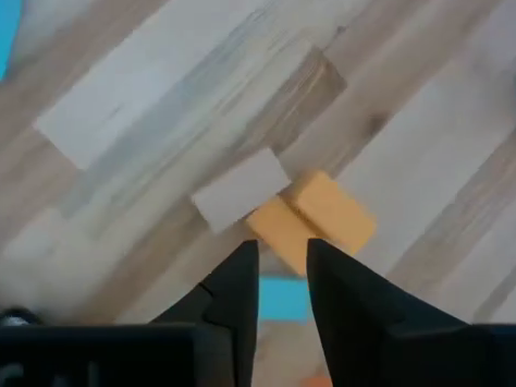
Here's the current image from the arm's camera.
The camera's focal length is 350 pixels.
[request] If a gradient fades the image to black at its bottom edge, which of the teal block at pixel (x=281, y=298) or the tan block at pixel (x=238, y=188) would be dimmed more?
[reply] the teal block
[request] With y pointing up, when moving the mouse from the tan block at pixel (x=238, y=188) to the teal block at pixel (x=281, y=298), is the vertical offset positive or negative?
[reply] negative
